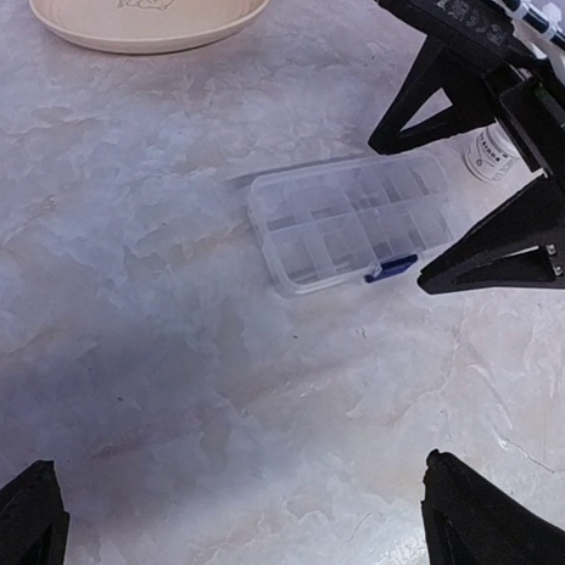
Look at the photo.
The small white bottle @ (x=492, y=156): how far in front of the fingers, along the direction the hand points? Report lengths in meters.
Approximately 0.199 m.

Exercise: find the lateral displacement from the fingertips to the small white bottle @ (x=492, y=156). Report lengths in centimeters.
Best guess: 17.5 cm right.

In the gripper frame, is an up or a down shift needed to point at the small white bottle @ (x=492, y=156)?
You'd move up.

